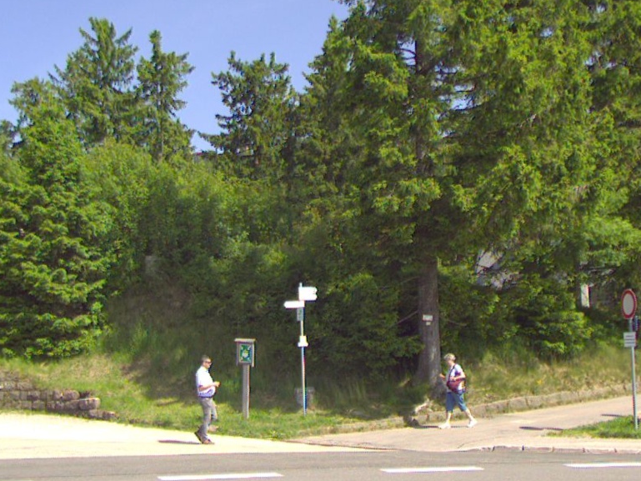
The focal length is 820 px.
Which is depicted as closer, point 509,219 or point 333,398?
point 509,219

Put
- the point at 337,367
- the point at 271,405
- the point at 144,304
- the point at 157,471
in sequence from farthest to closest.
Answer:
the point at 144,304
the point at 337,367
the point at 271,405
the point at 157,471

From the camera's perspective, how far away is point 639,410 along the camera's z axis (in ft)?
58.0

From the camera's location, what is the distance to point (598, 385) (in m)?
23.6

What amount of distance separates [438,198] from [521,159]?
2.31 metres

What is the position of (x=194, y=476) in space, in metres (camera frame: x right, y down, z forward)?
(-1.43, 2.57, 9.05)

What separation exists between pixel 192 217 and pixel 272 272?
3.47 metres

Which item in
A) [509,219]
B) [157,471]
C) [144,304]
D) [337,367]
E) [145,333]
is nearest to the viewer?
[157,471]

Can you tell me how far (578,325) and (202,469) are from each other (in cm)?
1704

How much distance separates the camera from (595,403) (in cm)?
2065

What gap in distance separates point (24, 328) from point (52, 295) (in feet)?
4.64

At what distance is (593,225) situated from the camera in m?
22.5

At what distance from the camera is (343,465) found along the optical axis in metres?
10.2

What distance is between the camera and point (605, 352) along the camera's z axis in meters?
24.6

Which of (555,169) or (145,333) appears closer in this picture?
(555,169)

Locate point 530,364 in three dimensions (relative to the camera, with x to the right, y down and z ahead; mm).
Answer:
(5771, 3361, 23384)

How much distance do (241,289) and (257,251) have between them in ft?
7.25

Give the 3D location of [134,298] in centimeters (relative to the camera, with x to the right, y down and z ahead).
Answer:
(-621, 185, 2689)

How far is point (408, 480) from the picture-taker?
929 centimetres

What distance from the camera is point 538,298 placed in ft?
80.2

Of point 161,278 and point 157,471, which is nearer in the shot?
point 157,471

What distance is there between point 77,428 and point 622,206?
17.1 m

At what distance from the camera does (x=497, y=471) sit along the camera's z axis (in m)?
10.3
